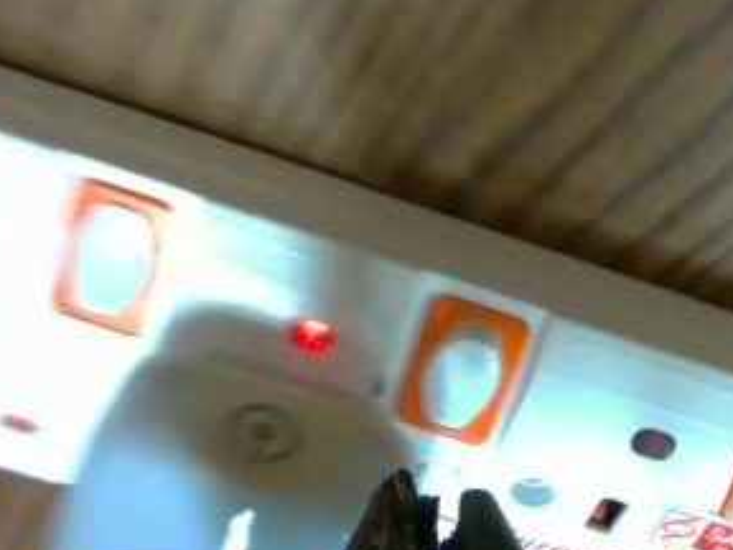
Which one is closer to the lens, pixel (426, 464) or pixel (131, 459), in this image?
Pixel (131, 459) sits closer.
checking depth order, pixel (245, 367) or pixel (477, 502) nearer the camera?
It's pixel (477, 502).
Based on this photo, what's the distance between pixel (586, 530) and pixel (237, 507), in centimeters?
I'd say 6.2 centimeters.
Pixel (131, 459) is how far from pixel (540, 133), in centimeters?
Looks like 7.3 centimeters.
How far do you reckon pixel (245, 367) is from pixel (477, 502), in centimeters?
Just about 4.2 centimeters.
depth check: pixel (586, 530) vs pixel (237, 507), which is farther
Probably pixel (586, 530).
Need depth of pixel (540, 133) from the camera. Report lengths in centimeters.
Estimated at 12.4 centimeters.
